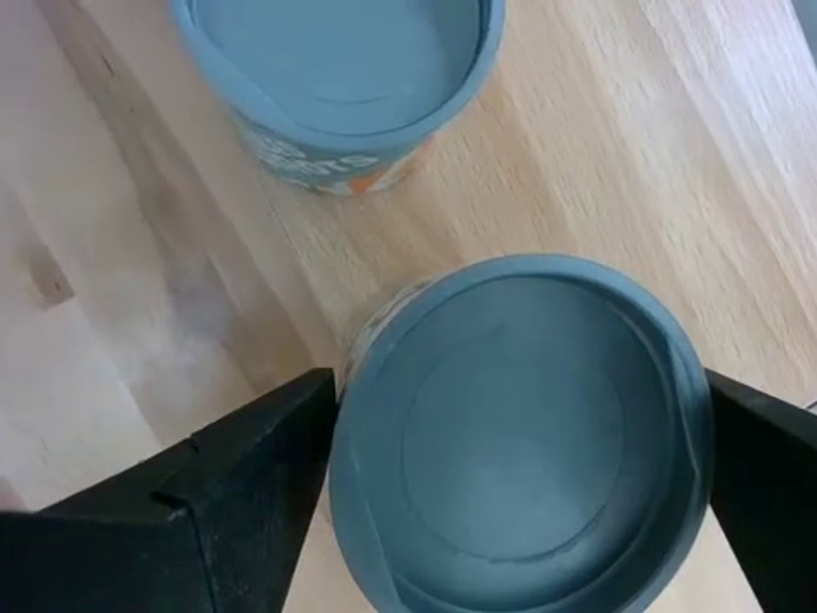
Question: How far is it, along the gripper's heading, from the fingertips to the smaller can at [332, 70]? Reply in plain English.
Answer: Roughly 2.0 centimeters.

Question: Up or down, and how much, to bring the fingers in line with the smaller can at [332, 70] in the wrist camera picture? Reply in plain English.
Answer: 6.0 centimeters up in the wrist view.

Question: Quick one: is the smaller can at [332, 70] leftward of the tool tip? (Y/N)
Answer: Y

